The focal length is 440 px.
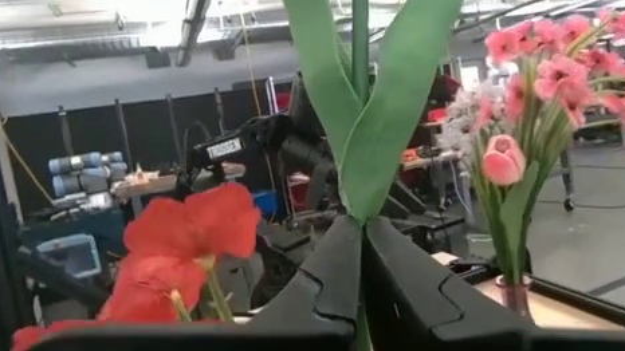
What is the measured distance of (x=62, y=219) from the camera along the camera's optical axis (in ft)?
7.549

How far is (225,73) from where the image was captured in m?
4.468

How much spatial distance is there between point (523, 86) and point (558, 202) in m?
4.016

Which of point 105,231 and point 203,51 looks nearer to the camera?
point 105,231

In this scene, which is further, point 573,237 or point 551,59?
point 573,237

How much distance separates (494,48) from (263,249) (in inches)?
17.53

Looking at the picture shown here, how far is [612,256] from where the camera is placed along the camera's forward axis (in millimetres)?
2565

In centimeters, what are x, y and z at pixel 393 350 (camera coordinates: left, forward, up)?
(-1.4, 7.6, -3.1)

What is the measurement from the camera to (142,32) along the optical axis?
4.200 m

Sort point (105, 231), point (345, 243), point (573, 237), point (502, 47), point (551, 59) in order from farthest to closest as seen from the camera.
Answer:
point (573, 237)
point (105, 231)
point (502, 47)
point (551, 59)
point (345, 243)

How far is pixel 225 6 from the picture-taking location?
4.264 meters

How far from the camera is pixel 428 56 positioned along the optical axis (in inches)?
3.82

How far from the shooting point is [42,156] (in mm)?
3859

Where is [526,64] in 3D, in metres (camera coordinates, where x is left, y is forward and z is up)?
(-0.168, 0.330, 0.087)

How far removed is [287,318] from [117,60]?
186.55 inches

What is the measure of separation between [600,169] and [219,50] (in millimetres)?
4221

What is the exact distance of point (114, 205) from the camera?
95.41 inches

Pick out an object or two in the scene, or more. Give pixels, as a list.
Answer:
- long green flower stalk [354, 62]
